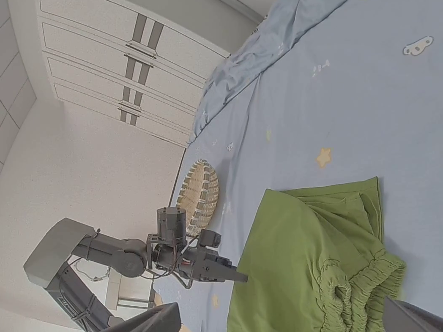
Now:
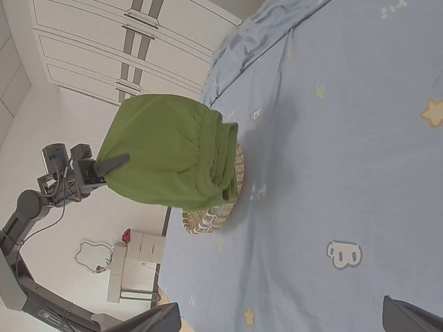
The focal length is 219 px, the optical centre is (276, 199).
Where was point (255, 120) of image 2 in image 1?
[229, 151]
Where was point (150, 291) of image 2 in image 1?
[146, 300]
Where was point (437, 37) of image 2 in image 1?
[338, 96]
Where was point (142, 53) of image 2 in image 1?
[142, 78]
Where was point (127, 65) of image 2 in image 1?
[128, 88]
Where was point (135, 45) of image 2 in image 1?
[136, 71]
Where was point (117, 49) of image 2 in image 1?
[119, 74]
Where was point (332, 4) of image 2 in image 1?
[289, 55]
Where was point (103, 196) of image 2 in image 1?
[104, 208]
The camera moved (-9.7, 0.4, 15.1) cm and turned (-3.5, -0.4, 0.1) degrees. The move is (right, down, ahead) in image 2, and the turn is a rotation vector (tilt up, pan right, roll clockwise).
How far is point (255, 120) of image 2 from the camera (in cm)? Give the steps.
Match in image 1: (229, 151)
Lens distortion: small
Without the rotation = (229, 151) rotated by (3.5, 0.4, -0.1) degrees = (230, 137)
Shift in x = 230 − 255 = -25 px
Pixels from centre = 230 − 276 = -46 px
Depth = (focal length × move right − pixels from centre × move ahead) / shift = (219 × (-9.7) − (-46) × 15.1) / (-25) = (-2124.3 − (-694.6)) / (-25) = -1429.7 / (-25) = 57.2 cm
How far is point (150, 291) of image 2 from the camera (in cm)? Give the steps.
Match in image 1: (146, 300)
Lens distortion: too large to triangulate
Estimated depth ≈ 301.1 cm
